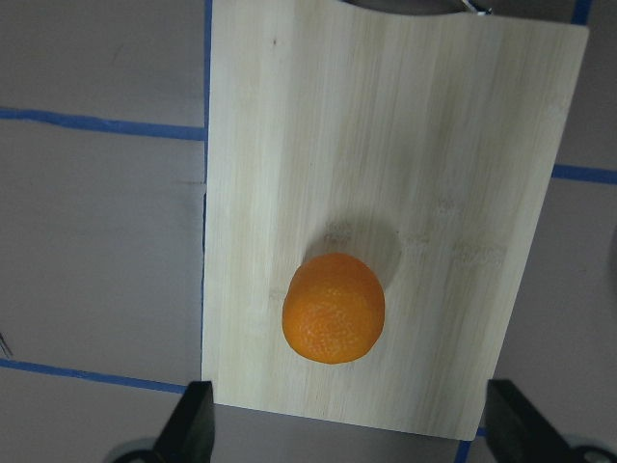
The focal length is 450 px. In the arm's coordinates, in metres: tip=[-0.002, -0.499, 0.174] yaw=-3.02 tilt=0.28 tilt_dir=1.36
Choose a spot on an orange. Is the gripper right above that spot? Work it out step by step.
Orange: pixel (334, 306)
Going straight down, the gripper lands at: (350, 231)
Error right in the picture ~ -0.009 m
Error up in the picture ~ -0.023 m
Picture right, in the arm's axes = (cos(yaw), sin(yaw)) = (cos(-3.02), sin(-3.02)) = (-0.993, -0.121)
Picture up, in the arm's axes = (-sin(yaw), cos(yaw)) = (0.121, -0.993)
Move = error right * picture right + error up * picture up = -0.009 * (-0.993, -0.121) + (-0.023) * (0.121, -0.993) = (0.006, 0.024) m
Goal = tip + move = (-0.002, -0.499) + (0.006, 0.024) = (0.004, -0.475) m
Distance to move = sqrt(0.006**2 + 0.024**2) = 0.025 m
Lined up (within 0.02 m)? 0.025 >= 0.02, so no
